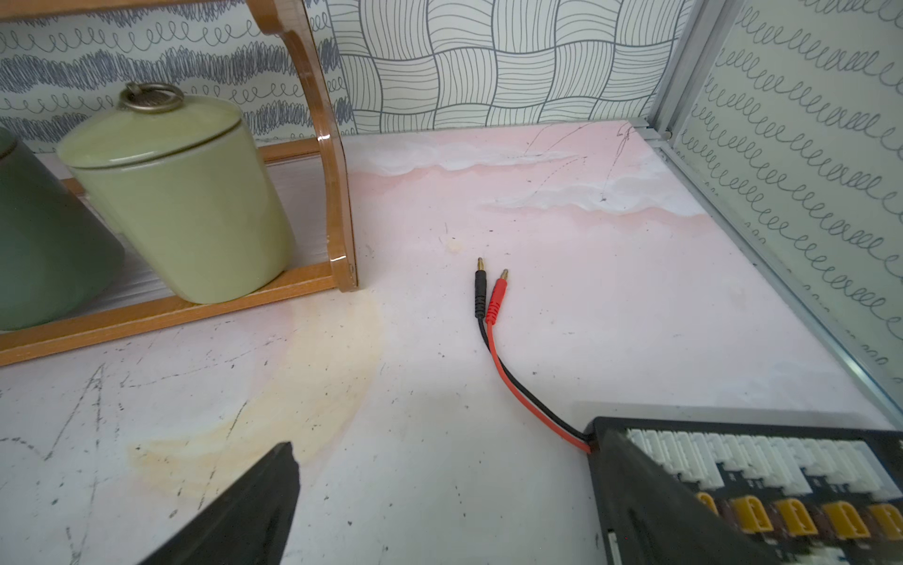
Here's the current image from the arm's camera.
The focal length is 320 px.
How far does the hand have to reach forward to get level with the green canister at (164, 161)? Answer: About 8.2 centimeters, forward only.
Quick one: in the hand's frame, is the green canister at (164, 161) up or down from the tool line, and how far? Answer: It's 6.8 centimeters up in the gripper's frame.
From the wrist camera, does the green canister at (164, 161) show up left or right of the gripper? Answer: Left, as far as I can tell.
